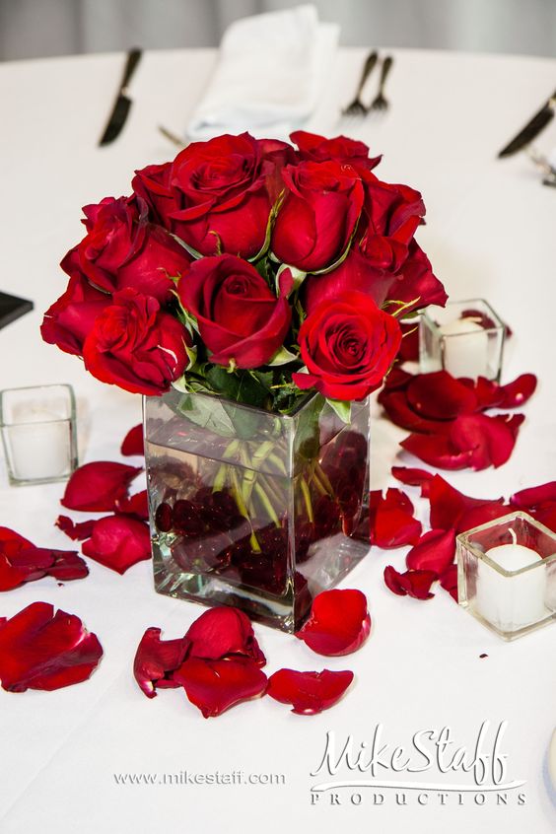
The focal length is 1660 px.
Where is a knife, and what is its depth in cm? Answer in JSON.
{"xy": [121, 101], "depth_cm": 149.9}
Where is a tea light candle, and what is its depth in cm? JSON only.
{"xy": [511, 590], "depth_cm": 88.1}
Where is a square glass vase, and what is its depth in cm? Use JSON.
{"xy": [254, 502], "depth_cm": 89.4}
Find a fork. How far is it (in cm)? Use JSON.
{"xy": [357, 101], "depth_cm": 145.2}
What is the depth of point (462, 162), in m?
1.394
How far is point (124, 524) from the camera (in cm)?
95.8
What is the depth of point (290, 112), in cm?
140.1
